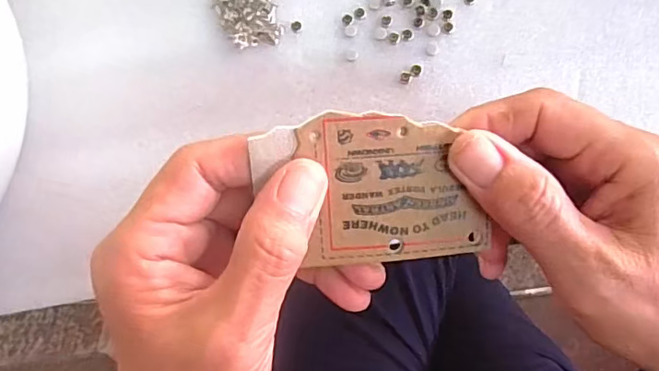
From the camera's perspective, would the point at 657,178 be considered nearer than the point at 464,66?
Yes

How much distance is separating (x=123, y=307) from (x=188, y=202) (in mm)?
39

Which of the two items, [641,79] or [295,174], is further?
[641,79]

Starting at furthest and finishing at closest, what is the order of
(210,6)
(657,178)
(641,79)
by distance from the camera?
(210,6), (641,79), (657,178)

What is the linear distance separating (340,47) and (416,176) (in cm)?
13.6

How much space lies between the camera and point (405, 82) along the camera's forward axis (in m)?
0.292

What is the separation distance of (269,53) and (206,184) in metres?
0.144

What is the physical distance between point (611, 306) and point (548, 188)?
0.043 m

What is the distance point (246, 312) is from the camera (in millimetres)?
171

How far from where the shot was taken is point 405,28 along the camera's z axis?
0.295m

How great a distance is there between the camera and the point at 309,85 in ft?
0.987

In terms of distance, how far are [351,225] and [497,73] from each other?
14.7 cm

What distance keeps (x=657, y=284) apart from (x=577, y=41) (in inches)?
6.32

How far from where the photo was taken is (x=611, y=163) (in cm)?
17.4

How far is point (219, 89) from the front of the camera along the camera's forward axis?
309mm

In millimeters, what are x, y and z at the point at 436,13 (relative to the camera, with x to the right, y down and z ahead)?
(59, -95, 293)

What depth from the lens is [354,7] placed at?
0.302 meters

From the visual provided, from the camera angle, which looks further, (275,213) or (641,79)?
(641,79)

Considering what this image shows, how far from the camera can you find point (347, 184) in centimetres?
18.8

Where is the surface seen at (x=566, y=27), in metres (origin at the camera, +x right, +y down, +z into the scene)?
(0.128, -0.086, 0.284)

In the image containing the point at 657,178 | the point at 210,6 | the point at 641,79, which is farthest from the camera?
the point at 210,6

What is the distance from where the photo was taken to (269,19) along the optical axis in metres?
0.308

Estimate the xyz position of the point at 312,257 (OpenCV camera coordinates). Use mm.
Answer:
(-6, 26, 195)
